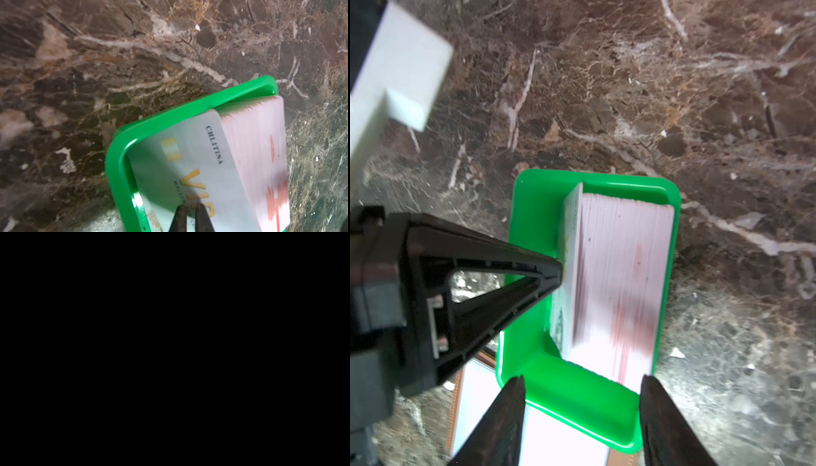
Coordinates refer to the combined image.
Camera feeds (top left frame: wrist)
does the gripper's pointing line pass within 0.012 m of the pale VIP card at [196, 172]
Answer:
No
